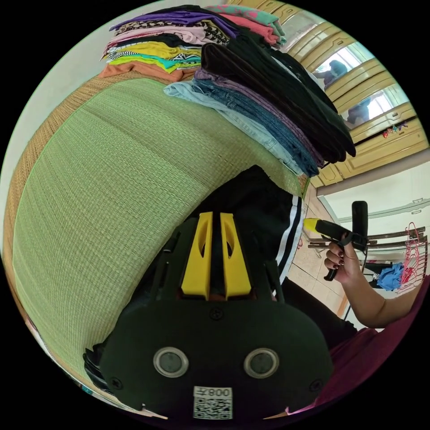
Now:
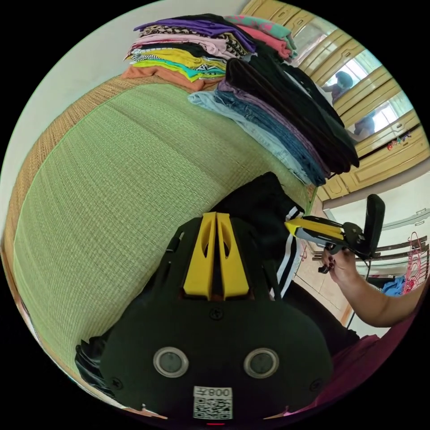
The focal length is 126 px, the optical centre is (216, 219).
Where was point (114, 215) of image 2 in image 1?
[95, 227]
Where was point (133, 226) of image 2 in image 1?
[113, 236]
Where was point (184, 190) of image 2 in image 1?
[161, 193]
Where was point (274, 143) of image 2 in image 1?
[260, 132]
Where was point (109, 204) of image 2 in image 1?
[88, 215]
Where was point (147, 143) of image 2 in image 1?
[120, 145]
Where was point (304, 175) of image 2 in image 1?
[295, 165]
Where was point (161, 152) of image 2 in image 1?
[135, 154]
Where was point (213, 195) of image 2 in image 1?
[193, 195]
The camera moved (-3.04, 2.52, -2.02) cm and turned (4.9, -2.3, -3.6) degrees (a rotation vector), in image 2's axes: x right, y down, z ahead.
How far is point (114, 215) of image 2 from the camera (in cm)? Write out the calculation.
Same point in image 1: (95, 227)
Lens distortion: too large to triangulate
Depth ≈ 22.0 cm
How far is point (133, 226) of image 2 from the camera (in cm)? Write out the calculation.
Same point in image 1: (113, 236)
Lens distortion: too large to triangulate
Depth ≈ 22.9 cm
